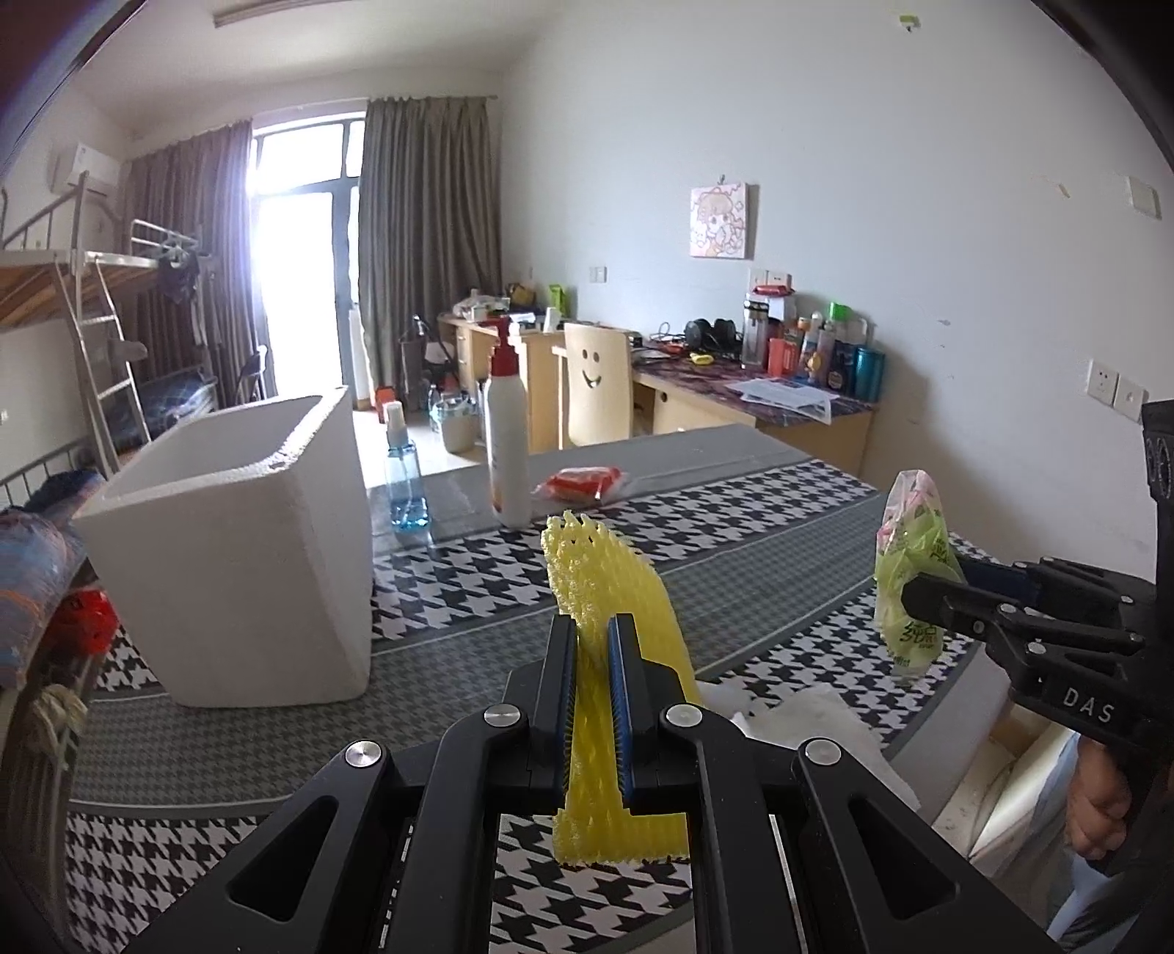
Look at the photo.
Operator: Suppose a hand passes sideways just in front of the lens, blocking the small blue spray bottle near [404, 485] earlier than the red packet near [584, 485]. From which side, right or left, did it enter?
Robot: Left
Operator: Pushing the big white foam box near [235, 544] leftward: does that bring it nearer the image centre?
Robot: No
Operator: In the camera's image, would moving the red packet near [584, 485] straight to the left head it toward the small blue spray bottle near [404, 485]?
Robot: Yes
